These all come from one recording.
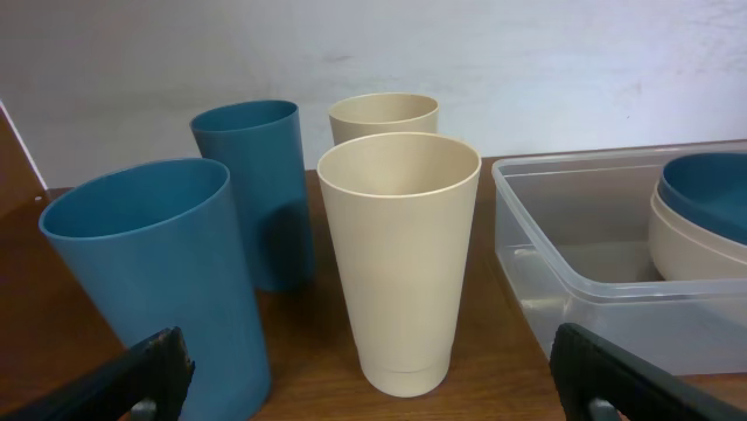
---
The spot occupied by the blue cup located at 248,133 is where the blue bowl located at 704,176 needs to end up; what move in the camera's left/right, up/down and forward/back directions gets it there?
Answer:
40.3 cm to the left; 2.6 cm up; 6.7 cm back.
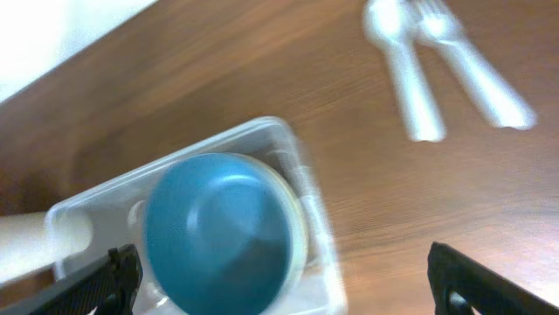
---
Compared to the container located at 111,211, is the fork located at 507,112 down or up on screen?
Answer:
Up.
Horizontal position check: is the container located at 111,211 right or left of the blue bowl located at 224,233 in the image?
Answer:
Left.
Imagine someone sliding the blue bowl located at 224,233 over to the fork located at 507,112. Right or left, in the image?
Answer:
Right.
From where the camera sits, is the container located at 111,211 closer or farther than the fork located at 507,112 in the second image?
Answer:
Farther.
